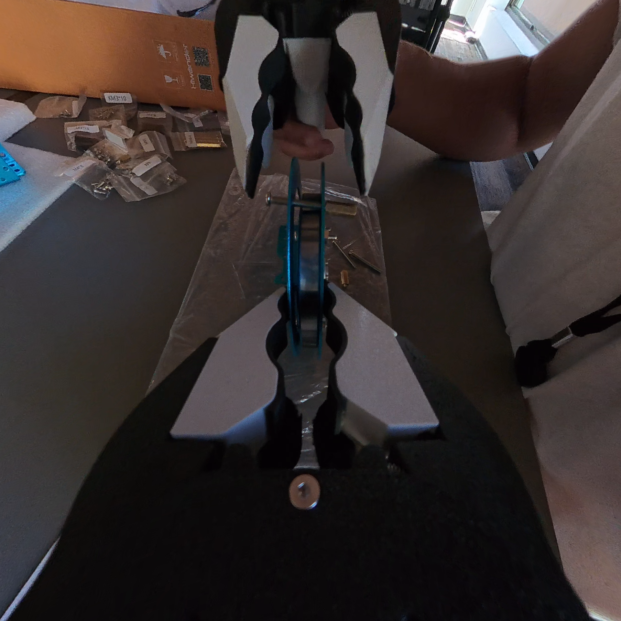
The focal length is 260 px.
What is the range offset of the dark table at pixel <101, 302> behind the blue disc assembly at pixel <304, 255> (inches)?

3.1

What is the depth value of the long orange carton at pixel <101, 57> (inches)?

11.9

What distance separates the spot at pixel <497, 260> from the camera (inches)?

10.6

